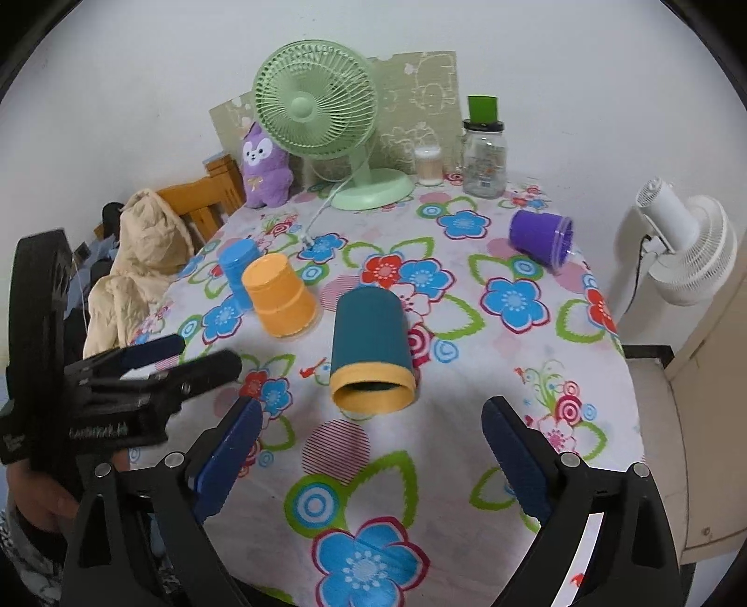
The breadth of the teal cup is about 0.063 m.
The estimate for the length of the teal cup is 0.117 m.
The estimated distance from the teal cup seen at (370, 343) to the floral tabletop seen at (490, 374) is 0.116 m.
